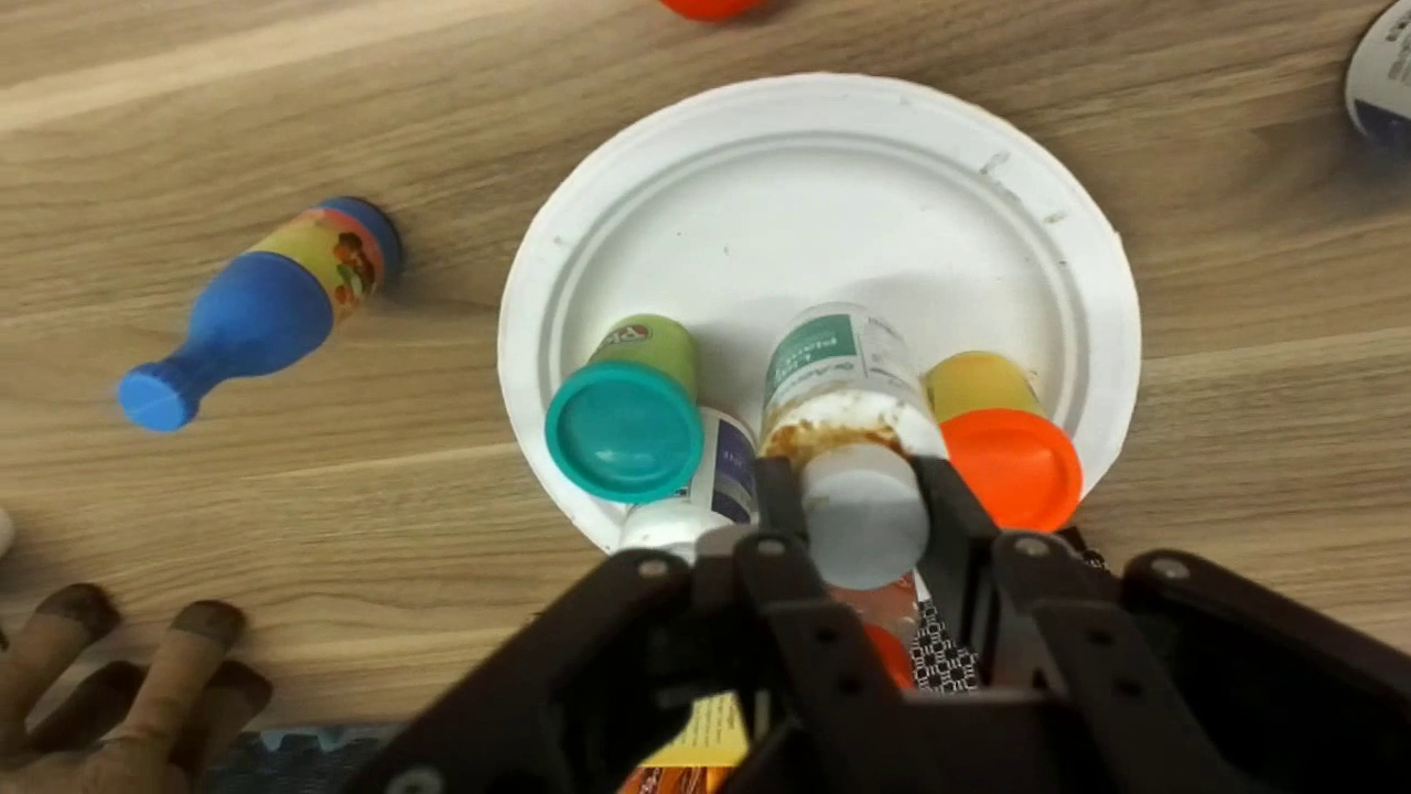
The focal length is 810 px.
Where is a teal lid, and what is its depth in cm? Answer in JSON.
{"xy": [624, 437], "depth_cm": 25.7}
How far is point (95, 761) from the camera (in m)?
0.337
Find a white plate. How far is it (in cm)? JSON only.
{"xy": [810, 189], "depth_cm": 26.0}
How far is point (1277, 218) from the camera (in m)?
0.256
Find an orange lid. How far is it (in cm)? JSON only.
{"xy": [1016, 461], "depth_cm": 25.0}
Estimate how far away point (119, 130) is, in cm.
27.3
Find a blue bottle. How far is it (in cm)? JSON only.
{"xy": [291, 288], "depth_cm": 23.1}
